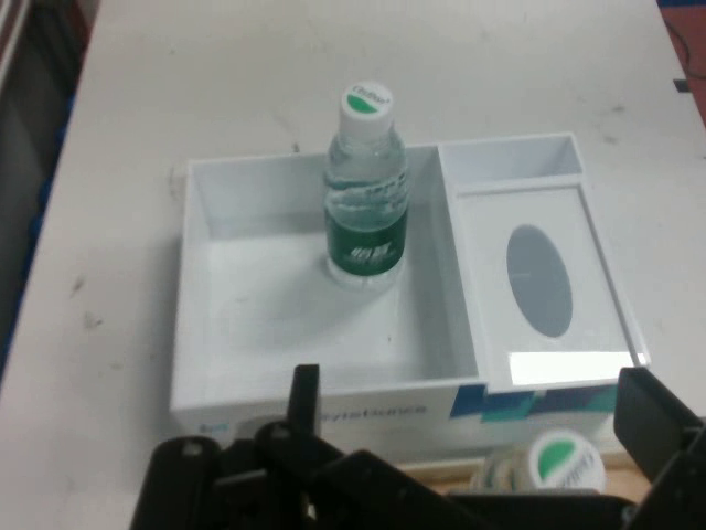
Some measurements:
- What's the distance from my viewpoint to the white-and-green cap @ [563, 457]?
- About 29.7cm.
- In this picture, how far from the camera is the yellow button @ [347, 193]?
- I can't answer that: there isn't a yellow button in the photo.
